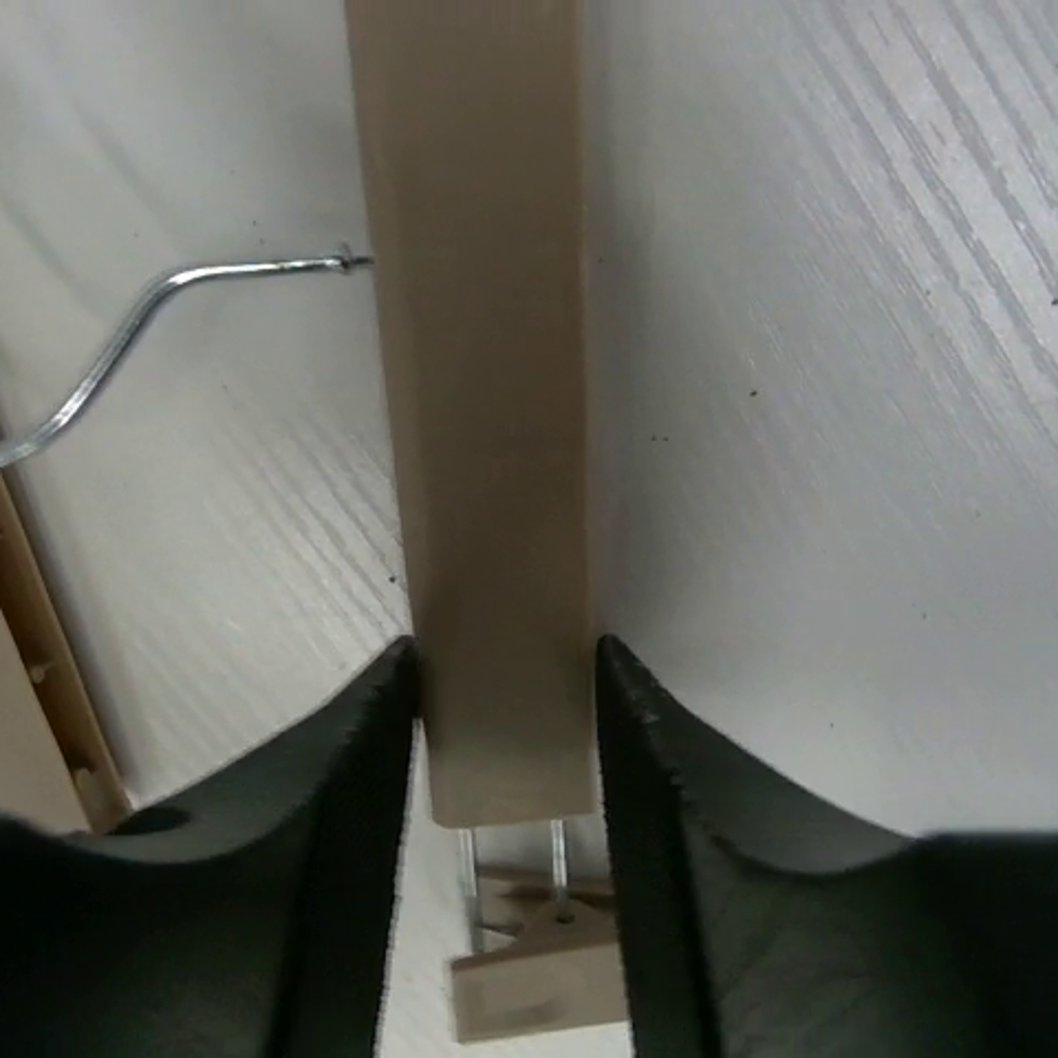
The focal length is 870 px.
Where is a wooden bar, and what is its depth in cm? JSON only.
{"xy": [466, 82], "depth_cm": 10.4}
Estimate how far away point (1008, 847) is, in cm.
3.4
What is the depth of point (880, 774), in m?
0.150
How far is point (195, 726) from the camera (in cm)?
17.7
